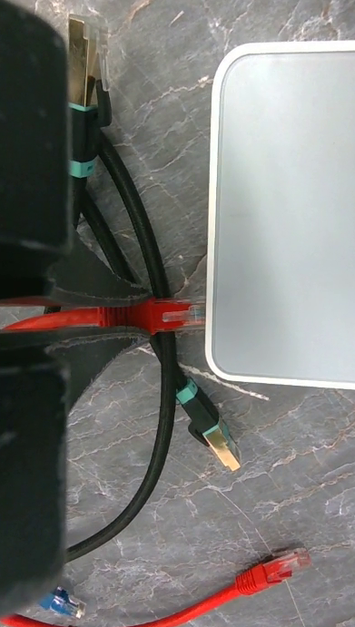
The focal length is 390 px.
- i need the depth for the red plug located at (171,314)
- 13.9 cm.
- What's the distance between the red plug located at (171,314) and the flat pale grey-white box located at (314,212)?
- Around 5.7 cm, point to point.
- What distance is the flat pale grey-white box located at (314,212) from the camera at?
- Roughly 12.0 cm.
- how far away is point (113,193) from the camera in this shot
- 14.9 cm, roughly.
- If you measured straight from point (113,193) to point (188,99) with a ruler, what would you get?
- Approximately 4.2 cm.
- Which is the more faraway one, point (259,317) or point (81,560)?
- Point (81,560), by depth.
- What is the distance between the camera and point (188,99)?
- It's about 13.3 cm away.
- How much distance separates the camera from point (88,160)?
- Estimated at 13.3 cm.
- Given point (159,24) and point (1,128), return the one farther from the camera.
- That would be point (159,24).
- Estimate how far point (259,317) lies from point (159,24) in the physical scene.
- 10.0 cm or so.
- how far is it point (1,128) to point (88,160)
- ~10.9 cm
